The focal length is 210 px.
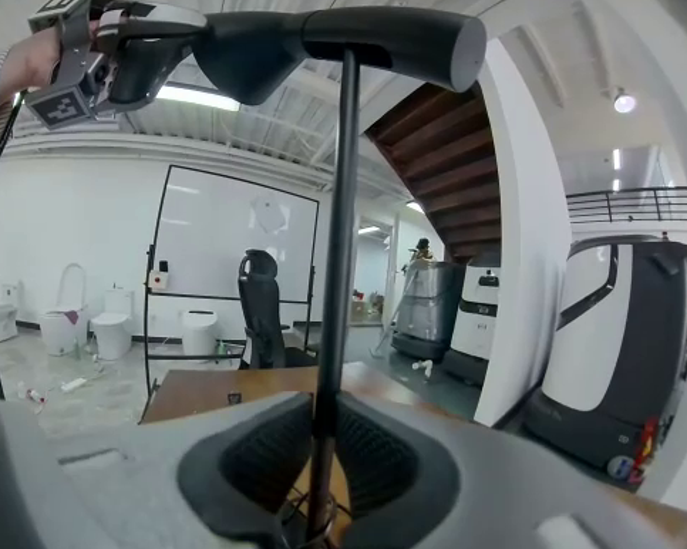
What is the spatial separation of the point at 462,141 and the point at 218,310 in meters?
3.431

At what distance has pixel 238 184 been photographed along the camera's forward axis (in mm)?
1424

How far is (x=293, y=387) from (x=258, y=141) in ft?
10.480

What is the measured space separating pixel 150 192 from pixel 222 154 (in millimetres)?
1106

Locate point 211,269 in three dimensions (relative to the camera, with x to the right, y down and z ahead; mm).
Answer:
(-908, -44, 1319)

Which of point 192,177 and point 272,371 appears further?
point 192,177

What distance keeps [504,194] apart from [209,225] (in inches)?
69.07

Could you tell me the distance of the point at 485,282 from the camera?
1562 mm

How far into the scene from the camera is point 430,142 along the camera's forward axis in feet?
6.582

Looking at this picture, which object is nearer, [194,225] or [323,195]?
[194,225]

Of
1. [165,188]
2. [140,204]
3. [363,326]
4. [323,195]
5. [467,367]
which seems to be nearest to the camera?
[165,188]

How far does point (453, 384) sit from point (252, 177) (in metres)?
3.439

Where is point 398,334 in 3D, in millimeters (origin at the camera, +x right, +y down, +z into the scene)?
(659, 705, 2435)

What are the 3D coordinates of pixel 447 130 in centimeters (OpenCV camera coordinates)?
(99.9, -137.5, 175.8)

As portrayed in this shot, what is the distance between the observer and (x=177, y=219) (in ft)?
3.855

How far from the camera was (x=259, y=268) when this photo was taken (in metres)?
1.131

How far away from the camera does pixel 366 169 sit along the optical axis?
2.987 meters

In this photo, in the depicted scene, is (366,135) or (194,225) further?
(366,135)

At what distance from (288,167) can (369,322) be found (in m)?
3.032

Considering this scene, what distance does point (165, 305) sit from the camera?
7.222 feet

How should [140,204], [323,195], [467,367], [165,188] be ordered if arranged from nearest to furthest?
1. [165,188]
2. [467,367]
3. [140,204]
4. [323,195]

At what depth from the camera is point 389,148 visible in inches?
93.04

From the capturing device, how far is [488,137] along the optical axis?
157.9 cm
